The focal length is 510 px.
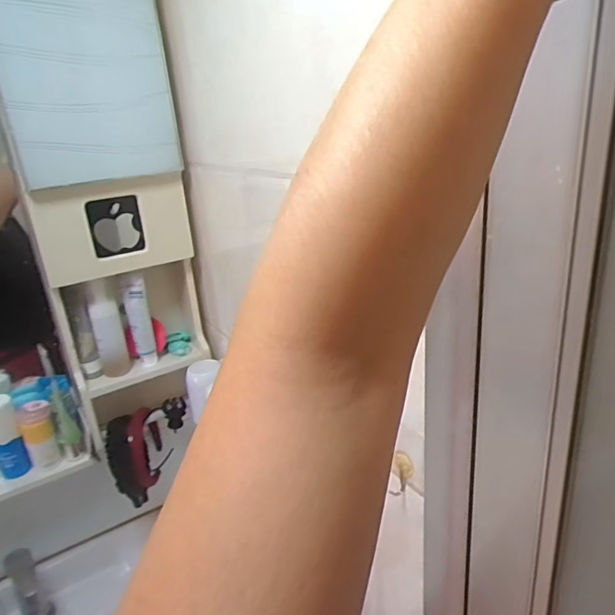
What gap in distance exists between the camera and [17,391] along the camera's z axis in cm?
87.0

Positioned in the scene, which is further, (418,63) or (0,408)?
(0,408)

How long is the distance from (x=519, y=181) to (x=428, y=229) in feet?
0.63

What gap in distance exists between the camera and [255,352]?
6.51 inches

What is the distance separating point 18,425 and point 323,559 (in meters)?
0.81

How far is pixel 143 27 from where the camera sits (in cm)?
122.9

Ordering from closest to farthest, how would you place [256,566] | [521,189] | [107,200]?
[256,566] → [521,189] → [107,200]

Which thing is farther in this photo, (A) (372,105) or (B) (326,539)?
(A) (372,105)

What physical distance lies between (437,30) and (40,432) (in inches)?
34.30

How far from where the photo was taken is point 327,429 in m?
0.16

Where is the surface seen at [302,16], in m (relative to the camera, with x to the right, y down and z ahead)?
(-0.009, -0.527, 0.919)

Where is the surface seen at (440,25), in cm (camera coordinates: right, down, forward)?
(4.5, -9.6, 17.2)

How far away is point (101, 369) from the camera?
87.7 cm

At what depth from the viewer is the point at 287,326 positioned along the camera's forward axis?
165 mm

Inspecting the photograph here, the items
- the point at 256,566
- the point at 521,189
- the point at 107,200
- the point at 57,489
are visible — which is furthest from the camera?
the point at 57,489

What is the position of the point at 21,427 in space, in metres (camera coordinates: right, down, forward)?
(-0.449, 0.188, 0.795)

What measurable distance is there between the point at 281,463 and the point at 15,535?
94.1 centimetres

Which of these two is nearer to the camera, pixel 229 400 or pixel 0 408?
pixel 229 400

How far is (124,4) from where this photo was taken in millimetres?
1142

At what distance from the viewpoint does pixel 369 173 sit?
0.17m

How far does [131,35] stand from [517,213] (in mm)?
1176

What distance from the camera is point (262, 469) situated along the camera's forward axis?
0.15 meters

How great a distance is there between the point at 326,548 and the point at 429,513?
383mm
